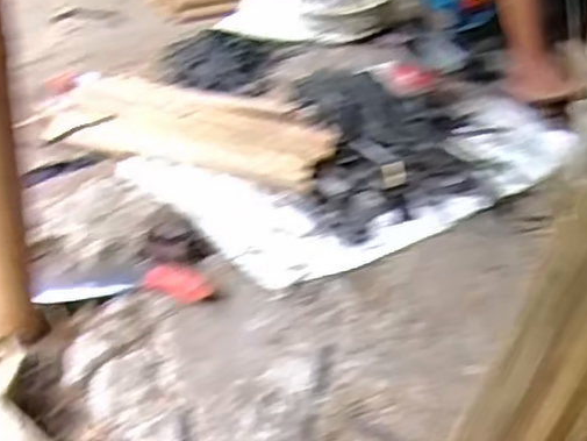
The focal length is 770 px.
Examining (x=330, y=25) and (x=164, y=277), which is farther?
(x=330, y=25)

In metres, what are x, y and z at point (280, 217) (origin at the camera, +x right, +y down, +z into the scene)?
(-0.023, -0.006, 1.356)

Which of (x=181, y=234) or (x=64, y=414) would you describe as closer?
(x=64, y=414)

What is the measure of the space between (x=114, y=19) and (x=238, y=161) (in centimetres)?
88.1

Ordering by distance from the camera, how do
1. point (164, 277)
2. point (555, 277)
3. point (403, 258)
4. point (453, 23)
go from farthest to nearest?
point (453, 23) > point (403, 258) > point (164, 277) > point (555, 277)

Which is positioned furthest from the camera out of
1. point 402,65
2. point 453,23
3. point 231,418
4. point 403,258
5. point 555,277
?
point 453,23

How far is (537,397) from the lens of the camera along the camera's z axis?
0.394 m

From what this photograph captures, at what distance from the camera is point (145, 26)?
2.154 metres

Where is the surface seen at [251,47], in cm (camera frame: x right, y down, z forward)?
(-10.7, -44.1, 195.0)

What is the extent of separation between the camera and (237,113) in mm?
1589

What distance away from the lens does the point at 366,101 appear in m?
1.604

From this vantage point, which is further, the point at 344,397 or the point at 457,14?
the point at 457,14

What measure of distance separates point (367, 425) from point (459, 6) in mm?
1132

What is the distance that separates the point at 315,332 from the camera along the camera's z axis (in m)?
1.170

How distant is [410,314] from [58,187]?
705mm

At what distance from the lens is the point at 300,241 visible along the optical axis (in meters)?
1.322

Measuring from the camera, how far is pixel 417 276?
1.295 metres

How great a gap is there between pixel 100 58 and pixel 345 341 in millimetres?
1247

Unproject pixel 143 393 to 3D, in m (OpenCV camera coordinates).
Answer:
(-0.208, 0.240, 1.062)

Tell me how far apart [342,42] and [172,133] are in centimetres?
55.3

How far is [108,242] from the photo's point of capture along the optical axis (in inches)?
51.37

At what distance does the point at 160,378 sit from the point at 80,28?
1301 millimetres

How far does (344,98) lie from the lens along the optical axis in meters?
1.599
